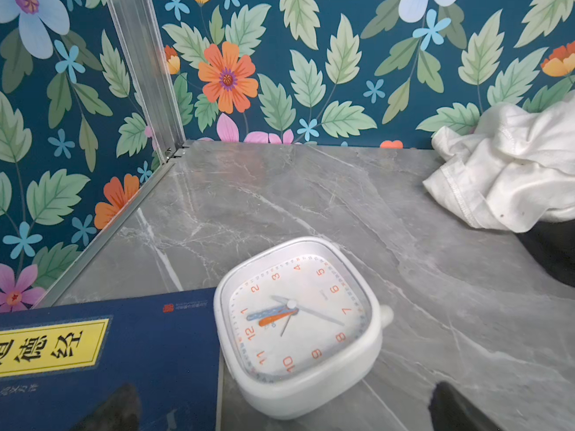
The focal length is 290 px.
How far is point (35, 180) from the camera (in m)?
0.296
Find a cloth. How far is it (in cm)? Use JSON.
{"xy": [548, 165], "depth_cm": 25.6}
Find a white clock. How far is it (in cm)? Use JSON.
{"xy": [302, 319], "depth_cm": 17.4}
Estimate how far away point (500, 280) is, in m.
0.231
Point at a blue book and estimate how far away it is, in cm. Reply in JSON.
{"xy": [65, 397], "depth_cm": 16.9}
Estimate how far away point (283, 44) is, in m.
0.385
